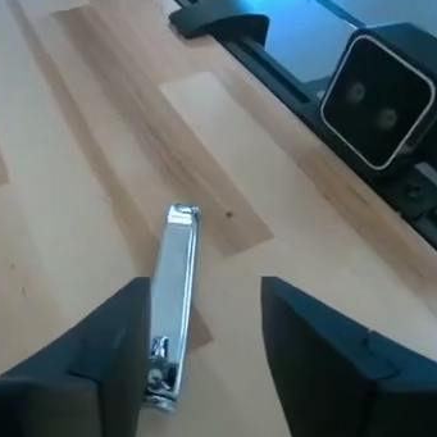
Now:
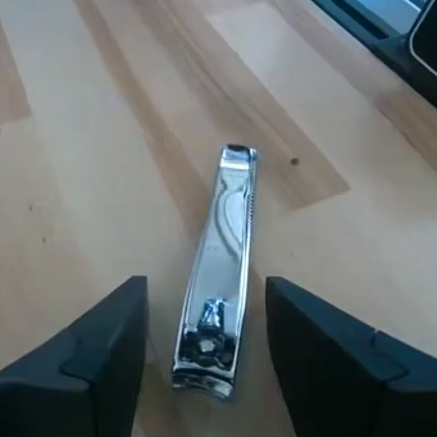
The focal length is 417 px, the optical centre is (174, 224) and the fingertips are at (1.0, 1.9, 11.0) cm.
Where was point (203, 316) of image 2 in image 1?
[153, 349]
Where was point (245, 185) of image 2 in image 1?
[188, 237]
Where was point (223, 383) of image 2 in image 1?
[169, 402]
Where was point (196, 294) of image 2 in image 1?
[152, 328]
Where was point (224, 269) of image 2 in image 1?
[171, 309]
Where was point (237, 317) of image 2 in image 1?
[179, 348]
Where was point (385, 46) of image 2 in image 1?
[306, 111]
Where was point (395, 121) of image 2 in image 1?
[312, 176]
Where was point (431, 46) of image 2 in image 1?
[335, 117]
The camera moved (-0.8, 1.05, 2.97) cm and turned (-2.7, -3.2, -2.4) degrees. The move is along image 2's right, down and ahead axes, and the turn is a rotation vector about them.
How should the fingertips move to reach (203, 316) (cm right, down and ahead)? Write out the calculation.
In image 1: (153, 349)
Lens distortion: small
Corrected for the turn = (153, 349) rotated by (2.7, 3.2, 2.4) degrees = (172, 327)
Shift in x = 172 - 203 = -31 px
Pixels from centre = 172 - 174 = -2 px
Depth = (focal length × move right - pixels from centre × move ahead) / shift = (417 × (-0.8) - (-2) × 2.97) / (-31) = (-333.6 - (-5.94)) / (-31) = -327.66 / (-31) = 10.6 cm
Right of the camera = (x - centre x) × depth / focal length = (203 - 174) × 10.6 / 417 = 0.7 cm
Down from the camera = (y - centre y) × depth / focal length = (316 - 224) × 10.6 / 417 = 2.3 cm
Offset = (right, down, depth) - fingertips = (0.7, 2.3, 10.6) - (1.0, 1.9, 11.0) = (-0.3, 0.4, -0.4) cm
Would closing now pinch that exact spot? yes
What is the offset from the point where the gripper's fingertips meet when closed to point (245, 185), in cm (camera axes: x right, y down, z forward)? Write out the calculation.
In image 1: (188, 237)
Lens distortion: small
Corrected for the turn = (188, 237) rotated by (2.7, 3.2, 2.4) degrees = (211, 218)
Shift in x = 211 - 245 = -34 px
Pixels from centre = 211 - 174 = 37 px
Depth = (focal length × move right - pixels from centre × move ahead) / shift = (417 × (-0.8) - 37 × 2.97) / (-34) = (-333.6 - 109.89) / (-34) = -443.49 / (-34) = 13.0 cm
Right of the camera = (x - centre x) × depth / focal length = (245 - 174) × 13.0 / 417 = 2.2 cm
Down from the camera = (y - centre y) × depth / focal length = (185 - 224) × 13.0 / 417 = -1.2 cm
Offset = (right, down, depth) - fingertips = (2.2, -1.2, 13.0) - (1.0, 1.9, 11.0) = (1.2, -3.1, 2.0) cm
Would closing now pinch that exact spot? no
